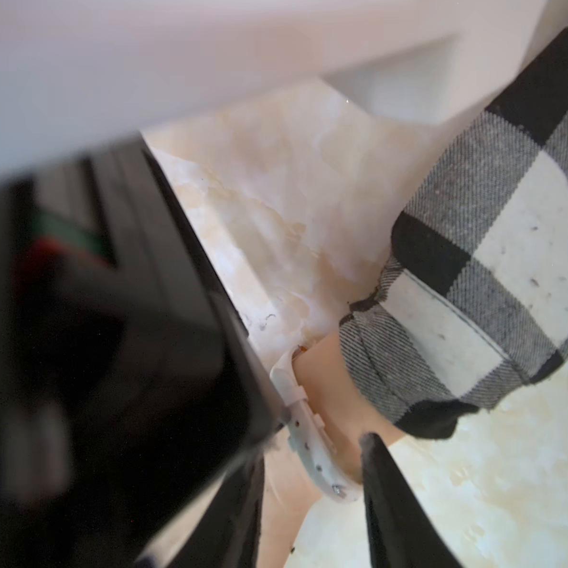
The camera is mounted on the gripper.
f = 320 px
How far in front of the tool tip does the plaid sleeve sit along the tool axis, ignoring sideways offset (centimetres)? 3.7 cm
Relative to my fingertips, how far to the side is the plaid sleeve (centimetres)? Right by 8.0 cm
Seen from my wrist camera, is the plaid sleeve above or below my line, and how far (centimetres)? Up by 6.5 cm
